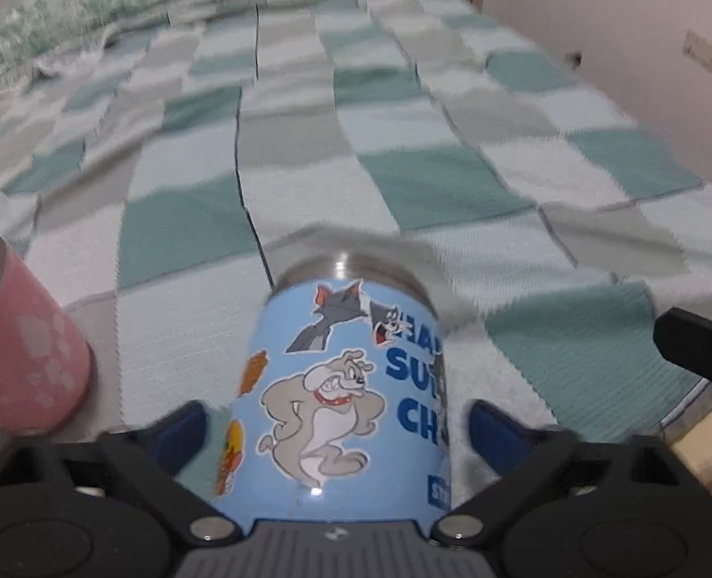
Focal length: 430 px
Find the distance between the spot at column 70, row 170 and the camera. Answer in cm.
36.4

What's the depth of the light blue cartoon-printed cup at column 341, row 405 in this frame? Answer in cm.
10.7

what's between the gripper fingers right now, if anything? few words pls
a cartoon-printed cup

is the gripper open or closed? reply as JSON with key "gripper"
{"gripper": "open"}

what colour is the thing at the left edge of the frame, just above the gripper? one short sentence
It's pink.

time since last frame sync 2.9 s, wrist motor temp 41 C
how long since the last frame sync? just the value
2.9 s

